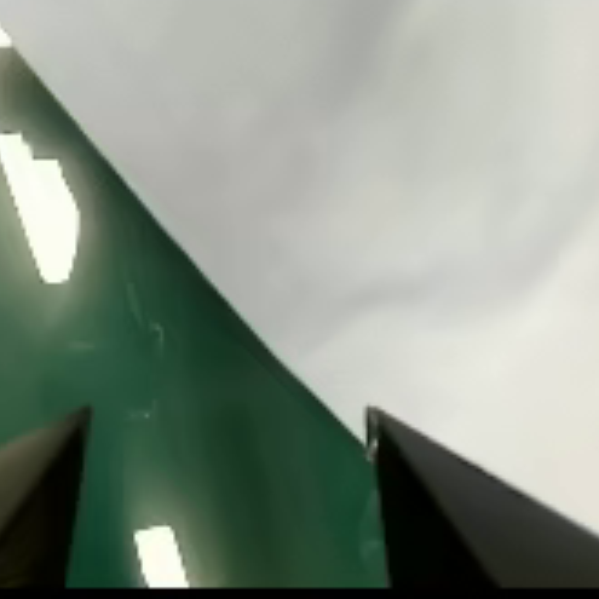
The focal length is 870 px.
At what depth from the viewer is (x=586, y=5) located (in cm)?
22.6

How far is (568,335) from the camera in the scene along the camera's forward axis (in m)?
0.273

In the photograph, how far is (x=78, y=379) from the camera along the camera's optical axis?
24.3cm

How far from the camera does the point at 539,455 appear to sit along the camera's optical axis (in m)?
0.294

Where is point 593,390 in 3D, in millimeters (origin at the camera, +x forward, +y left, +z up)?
(286, -94, -29)

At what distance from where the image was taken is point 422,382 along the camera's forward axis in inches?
10.62

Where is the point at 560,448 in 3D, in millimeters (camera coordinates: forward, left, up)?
(294, -86, -49)

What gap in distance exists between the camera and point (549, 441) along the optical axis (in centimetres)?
29.2

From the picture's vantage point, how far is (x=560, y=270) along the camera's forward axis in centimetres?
26.1

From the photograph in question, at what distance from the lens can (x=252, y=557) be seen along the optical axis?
285 mm

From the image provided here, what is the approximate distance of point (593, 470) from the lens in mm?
302

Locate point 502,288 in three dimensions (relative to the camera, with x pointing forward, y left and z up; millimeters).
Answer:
(260, -59, 3)

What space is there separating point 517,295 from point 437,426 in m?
0.049
